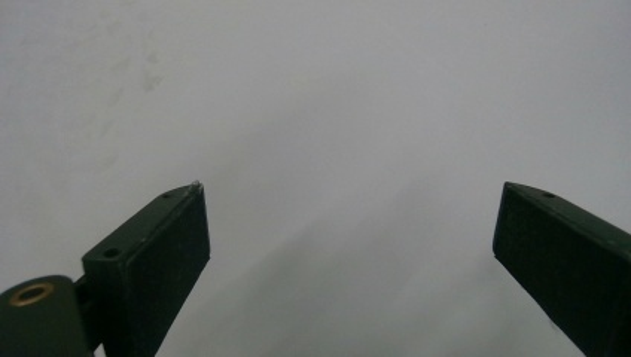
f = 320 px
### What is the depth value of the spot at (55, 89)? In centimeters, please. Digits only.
19.9

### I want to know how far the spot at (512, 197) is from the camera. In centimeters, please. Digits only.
8.6

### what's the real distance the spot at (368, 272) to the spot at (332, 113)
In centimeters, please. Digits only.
8.1

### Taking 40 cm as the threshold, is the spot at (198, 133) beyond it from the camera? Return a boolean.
false

